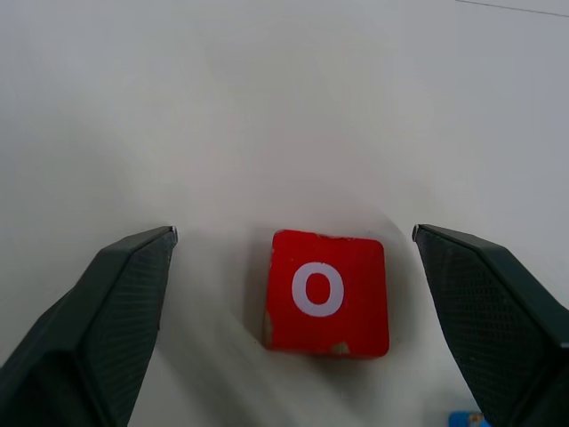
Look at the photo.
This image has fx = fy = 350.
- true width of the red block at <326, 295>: 3.2 cm
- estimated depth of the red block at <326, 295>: 9.1 cm
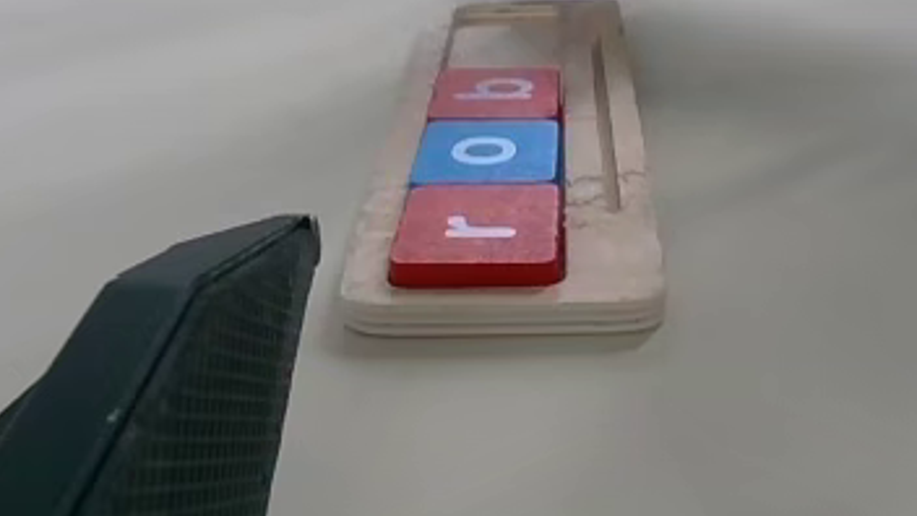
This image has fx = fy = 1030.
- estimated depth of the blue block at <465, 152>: 22.8 cm
